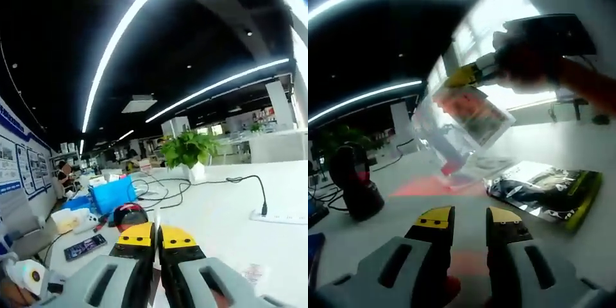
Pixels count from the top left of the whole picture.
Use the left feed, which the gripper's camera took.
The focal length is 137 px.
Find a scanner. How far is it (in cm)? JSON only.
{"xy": [130, 214], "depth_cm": 30.8}
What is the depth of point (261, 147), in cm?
80.0
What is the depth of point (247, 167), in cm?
76.0
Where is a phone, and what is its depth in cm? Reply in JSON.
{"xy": [84, 247], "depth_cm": 31.8}
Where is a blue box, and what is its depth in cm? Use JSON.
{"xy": [115, 192], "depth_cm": 63.9}
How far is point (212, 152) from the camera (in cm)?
75.1
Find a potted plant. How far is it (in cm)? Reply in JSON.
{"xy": [190, 151], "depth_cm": 75.3}
